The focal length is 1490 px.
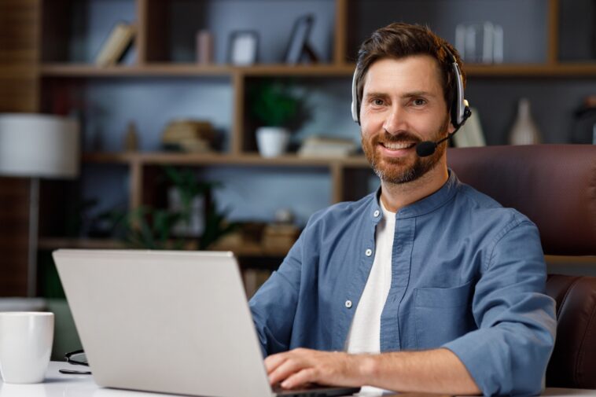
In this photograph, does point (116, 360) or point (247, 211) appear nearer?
point (116, 360)

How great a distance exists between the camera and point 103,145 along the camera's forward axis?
7350 millimetres

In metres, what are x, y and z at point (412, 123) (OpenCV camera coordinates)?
(0.20, -0.13, 2.60)

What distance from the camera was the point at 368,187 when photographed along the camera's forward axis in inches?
273

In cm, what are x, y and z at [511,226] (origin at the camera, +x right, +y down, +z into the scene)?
(34, 4, 234)

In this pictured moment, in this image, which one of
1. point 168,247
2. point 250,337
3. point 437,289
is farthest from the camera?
point 168,247

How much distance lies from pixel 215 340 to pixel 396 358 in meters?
0.29

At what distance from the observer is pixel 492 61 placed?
21.4 ft

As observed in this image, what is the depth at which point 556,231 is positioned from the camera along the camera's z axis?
8.54ft

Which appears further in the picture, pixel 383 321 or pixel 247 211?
pixel 247 211

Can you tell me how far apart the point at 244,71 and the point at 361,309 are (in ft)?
13.7

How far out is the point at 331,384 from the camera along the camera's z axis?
1888mm

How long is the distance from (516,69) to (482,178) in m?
3.63

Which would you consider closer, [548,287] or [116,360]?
[116,360]

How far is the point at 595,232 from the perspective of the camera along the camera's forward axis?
2558mm

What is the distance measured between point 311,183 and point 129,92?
104 cm

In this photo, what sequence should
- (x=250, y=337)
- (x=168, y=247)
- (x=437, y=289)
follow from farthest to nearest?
(x=168, y=247) → (x=437, y=289) → (x=250, y=337)

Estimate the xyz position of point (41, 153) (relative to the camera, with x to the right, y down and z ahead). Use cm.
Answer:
(-113, -20, 653)

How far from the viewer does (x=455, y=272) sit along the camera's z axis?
2426 millimetres

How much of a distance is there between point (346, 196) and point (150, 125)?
1132mm

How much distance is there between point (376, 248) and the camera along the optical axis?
265 cm

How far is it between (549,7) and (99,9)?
2292 millimetres

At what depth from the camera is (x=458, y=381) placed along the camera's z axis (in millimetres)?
1954
